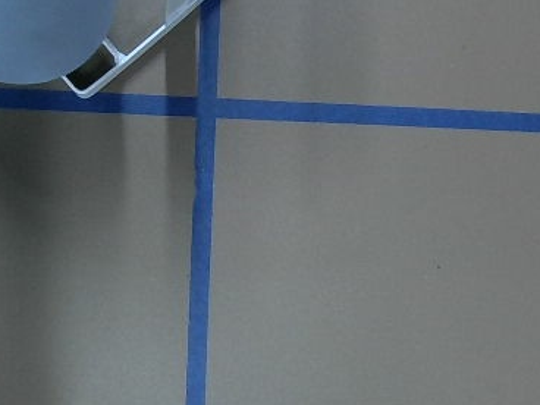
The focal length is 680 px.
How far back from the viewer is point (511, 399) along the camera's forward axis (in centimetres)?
37.2

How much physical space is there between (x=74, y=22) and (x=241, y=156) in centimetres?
13.4

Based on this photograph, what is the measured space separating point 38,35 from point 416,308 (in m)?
0.236

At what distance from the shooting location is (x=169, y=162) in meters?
0.339

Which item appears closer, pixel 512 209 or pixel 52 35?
pixel 52 35

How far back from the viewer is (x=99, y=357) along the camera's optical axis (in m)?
0.334

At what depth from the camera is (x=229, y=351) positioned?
0.346 meters

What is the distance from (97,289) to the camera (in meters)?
0.333

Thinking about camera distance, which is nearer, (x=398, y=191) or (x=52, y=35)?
(x=52, y=35)

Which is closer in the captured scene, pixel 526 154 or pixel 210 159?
pixel 210 159

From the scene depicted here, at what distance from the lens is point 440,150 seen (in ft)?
1.191

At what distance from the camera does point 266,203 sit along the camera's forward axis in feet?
1.140

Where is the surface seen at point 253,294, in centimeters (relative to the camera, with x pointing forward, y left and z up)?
(34.7, 0.9, -4.7)

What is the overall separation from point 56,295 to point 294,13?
186mm

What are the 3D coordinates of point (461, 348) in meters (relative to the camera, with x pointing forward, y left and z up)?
(0.367, -0.101, -0.078)

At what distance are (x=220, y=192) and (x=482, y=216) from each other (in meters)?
0.139

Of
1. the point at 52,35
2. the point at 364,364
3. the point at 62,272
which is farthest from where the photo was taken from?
the point at 364,364

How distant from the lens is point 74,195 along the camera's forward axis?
1.085 ft

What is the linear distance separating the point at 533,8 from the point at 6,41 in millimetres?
274

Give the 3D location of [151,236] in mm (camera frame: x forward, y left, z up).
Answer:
(338, 60, -17)

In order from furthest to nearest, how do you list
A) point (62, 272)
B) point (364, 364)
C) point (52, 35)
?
1. point (364, 364)
2. point (62, 272)
3. point (52, 35)

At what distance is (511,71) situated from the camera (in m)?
0.369

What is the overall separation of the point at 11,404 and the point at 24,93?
0.155 m
